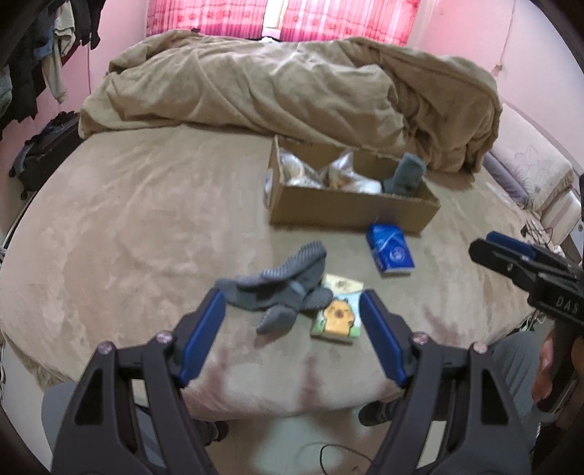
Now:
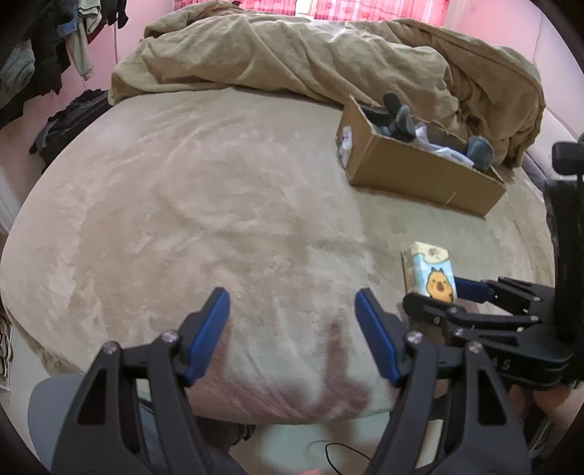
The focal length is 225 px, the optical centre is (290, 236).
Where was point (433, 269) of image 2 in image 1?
[335, 298]
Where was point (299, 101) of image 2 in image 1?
[244, 135]
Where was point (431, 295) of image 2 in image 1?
[326, 321]
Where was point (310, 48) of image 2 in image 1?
[253, 83]
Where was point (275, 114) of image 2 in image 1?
[217, 154]
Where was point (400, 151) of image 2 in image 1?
[307, 194]
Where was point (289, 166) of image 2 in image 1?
[219, 210]
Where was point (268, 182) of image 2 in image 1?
[200, 228]
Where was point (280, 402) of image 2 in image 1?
[208, 398]
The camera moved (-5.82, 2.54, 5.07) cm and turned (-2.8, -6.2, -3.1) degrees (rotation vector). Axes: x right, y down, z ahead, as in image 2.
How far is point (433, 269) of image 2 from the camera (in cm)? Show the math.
Match in image 1: (335, 298)
Lens distortion: too large to triangulate
Depth ≈ 15.9 cm
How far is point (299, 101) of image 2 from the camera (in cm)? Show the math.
Match in image 1: (244, 135)
Lens distortion: too large to triangulate
Depth ≈ 38.5 cm
